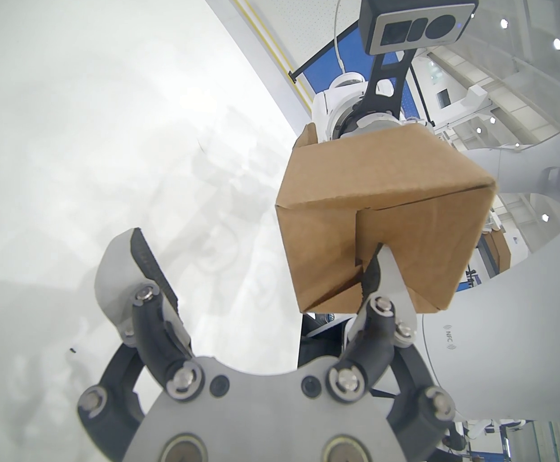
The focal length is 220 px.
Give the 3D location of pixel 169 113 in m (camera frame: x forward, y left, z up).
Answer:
(0.267, 0.143, 0.152)

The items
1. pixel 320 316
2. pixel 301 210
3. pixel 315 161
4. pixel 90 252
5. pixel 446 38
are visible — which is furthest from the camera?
pixel 320 316

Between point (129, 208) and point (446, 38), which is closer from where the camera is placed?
point (446, 38)

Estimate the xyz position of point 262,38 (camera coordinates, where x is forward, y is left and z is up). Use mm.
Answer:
(2309, 184, 2127)

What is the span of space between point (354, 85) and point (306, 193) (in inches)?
10.68

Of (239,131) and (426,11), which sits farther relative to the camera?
(239,131)

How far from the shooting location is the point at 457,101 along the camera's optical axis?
4480 mm

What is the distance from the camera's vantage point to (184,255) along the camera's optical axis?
0.755 ft

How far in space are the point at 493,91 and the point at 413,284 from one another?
6.40 metres

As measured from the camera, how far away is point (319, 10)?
2.14 metres

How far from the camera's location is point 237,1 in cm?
209.3

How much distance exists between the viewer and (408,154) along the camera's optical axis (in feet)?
0.33

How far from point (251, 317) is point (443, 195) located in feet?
0.86

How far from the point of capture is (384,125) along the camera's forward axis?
18.9 centimetres

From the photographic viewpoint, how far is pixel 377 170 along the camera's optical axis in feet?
0.31

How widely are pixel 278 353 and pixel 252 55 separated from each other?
259.6 cm

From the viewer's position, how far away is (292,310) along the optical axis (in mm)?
369

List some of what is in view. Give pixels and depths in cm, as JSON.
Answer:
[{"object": "carton", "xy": [380, 204], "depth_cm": 8.6}]
